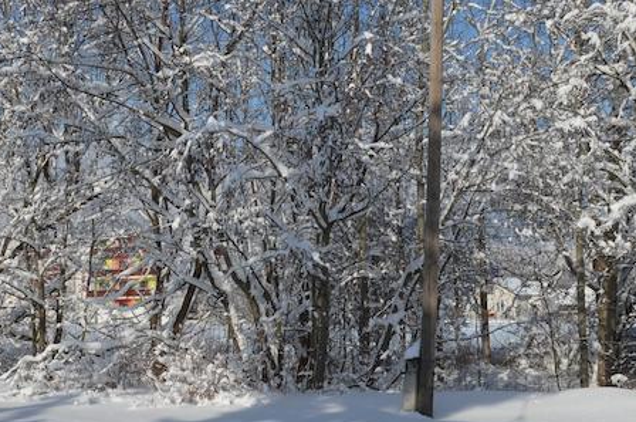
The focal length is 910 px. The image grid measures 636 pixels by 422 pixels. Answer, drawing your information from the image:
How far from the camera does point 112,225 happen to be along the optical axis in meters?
13.0

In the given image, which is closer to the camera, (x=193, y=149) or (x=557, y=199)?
(x=193, y=149)

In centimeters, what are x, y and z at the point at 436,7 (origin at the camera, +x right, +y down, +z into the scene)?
(132, -230, 1037)

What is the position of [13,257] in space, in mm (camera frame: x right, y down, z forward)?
(-5001, 782, 14459)

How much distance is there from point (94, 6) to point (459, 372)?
32.5 feet

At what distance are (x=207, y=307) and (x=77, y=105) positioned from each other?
11.2ft

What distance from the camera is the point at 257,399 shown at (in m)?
10.8

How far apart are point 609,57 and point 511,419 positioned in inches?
262

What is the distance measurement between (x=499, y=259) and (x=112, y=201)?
22.7 ft

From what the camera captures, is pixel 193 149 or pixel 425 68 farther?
pixel 425 68

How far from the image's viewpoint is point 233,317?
12.3 metres

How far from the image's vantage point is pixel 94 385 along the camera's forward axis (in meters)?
12.2

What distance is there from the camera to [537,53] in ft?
48.1

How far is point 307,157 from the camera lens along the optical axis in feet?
41.1

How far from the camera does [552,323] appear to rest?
18709 mm

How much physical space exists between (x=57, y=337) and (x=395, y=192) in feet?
19.5

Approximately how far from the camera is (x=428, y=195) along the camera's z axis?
10.2 meters

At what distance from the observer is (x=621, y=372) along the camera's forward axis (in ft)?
55.0

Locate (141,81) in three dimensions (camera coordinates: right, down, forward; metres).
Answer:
(-2.40, -1.76, 12.08)

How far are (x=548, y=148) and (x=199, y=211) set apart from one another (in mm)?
5663

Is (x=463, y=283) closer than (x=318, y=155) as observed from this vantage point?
No
